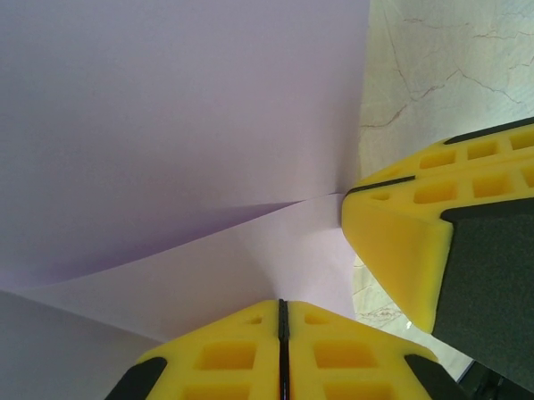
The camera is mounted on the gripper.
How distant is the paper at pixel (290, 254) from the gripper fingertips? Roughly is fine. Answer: ~0.02 metres
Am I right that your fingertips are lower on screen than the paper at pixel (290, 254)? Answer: yes
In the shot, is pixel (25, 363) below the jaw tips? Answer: yes
